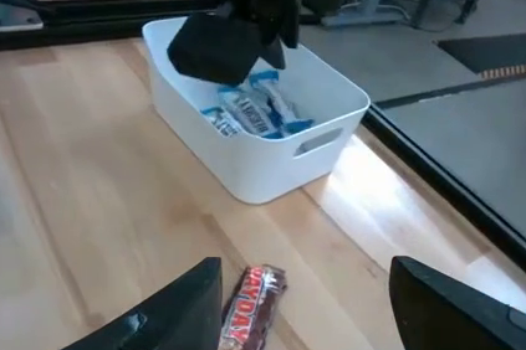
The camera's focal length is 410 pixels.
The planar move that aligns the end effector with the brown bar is 31 mm to the left and 102 mm down.
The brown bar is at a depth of 257 mm.
